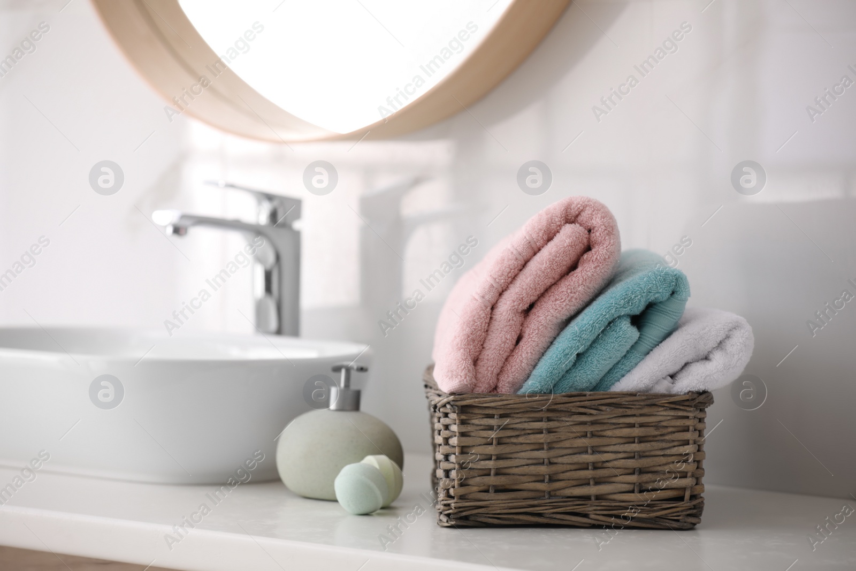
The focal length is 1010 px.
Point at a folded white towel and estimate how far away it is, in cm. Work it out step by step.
Pixel: (695, 355)
Edges: (610, 389), (750, 328)
Apparent size = sqrt((750 - 610)^2 + (389 - 328)^2) = 153 px
Actual size: about 13.6 cm
Distance from the camera = focal length * actual size / apparent size = 1010 * 13.6 / 153 = 89.8 cm
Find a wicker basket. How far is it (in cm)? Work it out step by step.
Pixel: (567, 458)
Edges: (436, 455), (701, 461)
Apparent size = sqrt((701 - 436)^2 + (461 - 455)^2) = 265 px
Actual size: about 23.5 cm
Distance from the camera = focal length * actual size / apparent size = 1010 * 23.5 / 265 = 89.6 cm
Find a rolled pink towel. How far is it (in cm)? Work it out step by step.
Pixel: (524, 297)
Edges: (442, 388), (604, 206)
Apparent size = sqrt((604 - 442)^2 + (388 - 206)^2) = 244 px
Actual size: about 21.8 cm
Distance from the camera = focal length * actual size / apparent size = 1010 * 21.8 / 244 = 90.2 cm
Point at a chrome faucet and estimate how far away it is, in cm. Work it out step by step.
Pixel: (266, 258)
Edges: (208, 181), (299, 333)
Apparent size = sqrt((299 - 208)^2 + (333 - 181)^2) = 177 px
Actual size: about 24.4 cm
Distance from the camera = focal length * actual size / apparent size = 1010 * 24.4 / 177 = 139.2 cm
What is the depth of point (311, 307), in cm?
148.0
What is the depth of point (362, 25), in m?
1.433
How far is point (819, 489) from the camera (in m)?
1.106
